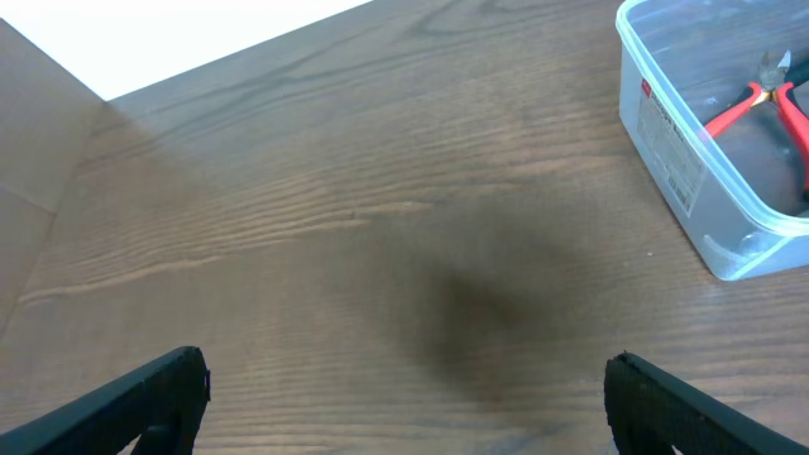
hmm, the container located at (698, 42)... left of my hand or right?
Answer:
right
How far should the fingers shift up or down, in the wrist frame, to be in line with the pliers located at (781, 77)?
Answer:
4.2 cm up
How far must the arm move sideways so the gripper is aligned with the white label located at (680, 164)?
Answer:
16.5 cm to the right
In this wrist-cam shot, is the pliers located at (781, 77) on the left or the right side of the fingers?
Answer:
right
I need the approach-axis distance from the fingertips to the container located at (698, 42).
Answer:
27.0 cm
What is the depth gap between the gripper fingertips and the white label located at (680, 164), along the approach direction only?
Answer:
16.6 cm
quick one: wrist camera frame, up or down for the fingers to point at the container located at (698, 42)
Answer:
up
